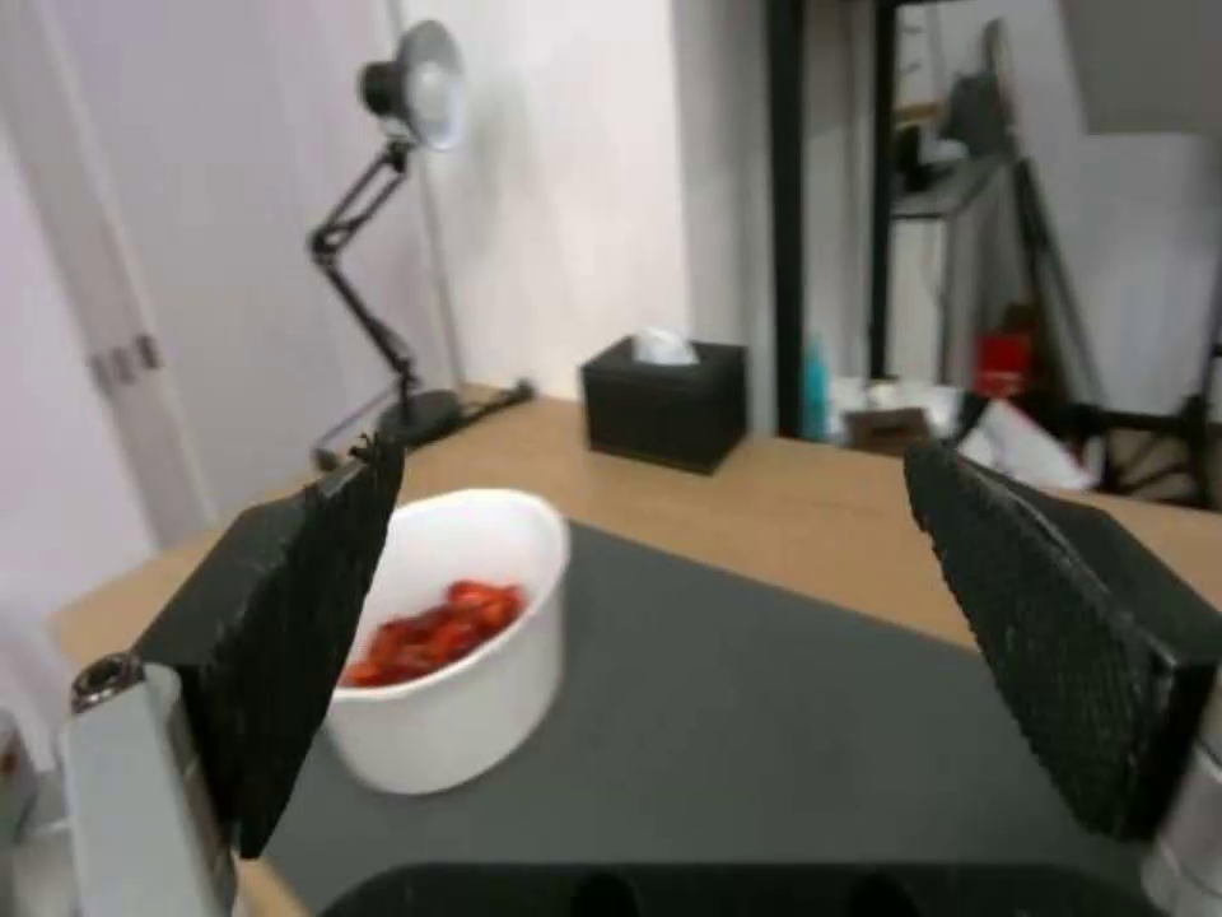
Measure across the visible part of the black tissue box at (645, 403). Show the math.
True size ≈ 21.9 cm
Edges: (585, 399), (745, 411)
Size in the image = √((745 - 585)² + (411 - 399)²) = 160 px
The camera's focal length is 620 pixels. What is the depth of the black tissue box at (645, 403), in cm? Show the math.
Distance = focal length · true size / size in the image = 620 · 21.9 / 160 = 84.9 cm
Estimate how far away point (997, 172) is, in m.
2.233
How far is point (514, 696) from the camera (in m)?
0.466
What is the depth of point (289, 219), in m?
1.405
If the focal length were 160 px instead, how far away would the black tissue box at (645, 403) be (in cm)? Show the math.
Distance = focal length · true size / size in the image = 160 · 21.9 / 160 = 21.9 cm
